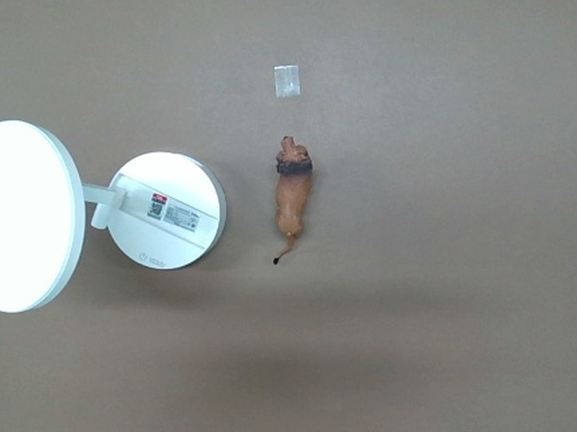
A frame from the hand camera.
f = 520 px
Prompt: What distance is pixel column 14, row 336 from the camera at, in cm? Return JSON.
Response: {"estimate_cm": 57.0}

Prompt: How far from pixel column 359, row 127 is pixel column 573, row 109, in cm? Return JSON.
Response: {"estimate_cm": 21.1}

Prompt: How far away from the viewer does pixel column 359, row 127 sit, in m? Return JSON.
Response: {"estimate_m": 0.534}

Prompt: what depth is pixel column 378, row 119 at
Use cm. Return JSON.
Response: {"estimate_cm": 53.3}

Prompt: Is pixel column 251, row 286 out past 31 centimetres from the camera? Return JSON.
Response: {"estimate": true}

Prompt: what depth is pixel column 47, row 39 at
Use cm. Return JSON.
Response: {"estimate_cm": 54.5}

